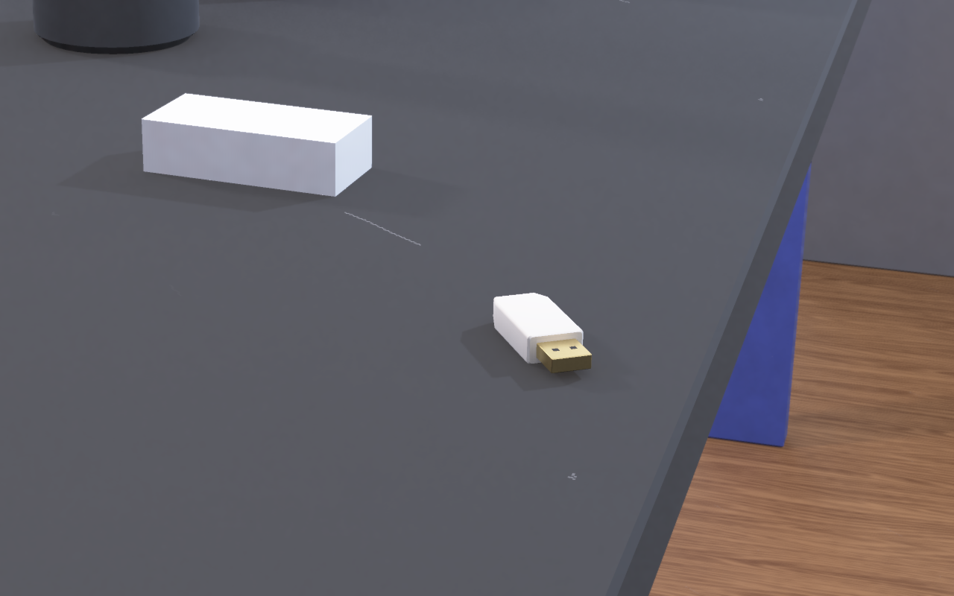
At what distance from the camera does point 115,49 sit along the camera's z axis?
34.19 inches

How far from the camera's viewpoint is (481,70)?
86.2cm

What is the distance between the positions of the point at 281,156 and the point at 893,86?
8.424ft

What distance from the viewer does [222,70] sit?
85.2 cm

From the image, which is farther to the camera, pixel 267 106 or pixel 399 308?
pixel 267 106

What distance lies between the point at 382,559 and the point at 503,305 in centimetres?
14.0

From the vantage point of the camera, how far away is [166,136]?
2.351 ft

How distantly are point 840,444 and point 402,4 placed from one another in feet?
5.894

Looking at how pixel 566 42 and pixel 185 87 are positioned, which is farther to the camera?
pixel 566 42

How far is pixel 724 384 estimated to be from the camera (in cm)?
62.2

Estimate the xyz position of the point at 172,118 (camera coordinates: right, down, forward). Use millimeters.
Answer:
(-108, -64, 719)

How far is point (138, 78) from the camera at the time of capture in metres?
0.837

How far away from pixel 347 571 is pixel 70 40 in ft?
1.526

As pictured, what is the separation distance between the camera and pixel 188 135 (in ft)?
2.342

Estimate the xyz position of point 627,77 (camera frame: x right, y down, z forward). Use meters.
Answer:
(0.063, -0.093, 0.857)

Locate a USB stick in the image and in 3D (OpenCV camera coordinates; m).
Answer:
(541, 332), at (0.018, 0.010, 0.572)

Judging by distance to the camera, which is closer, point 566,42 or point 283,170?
point 283,170

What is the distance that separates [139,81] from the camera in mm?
833
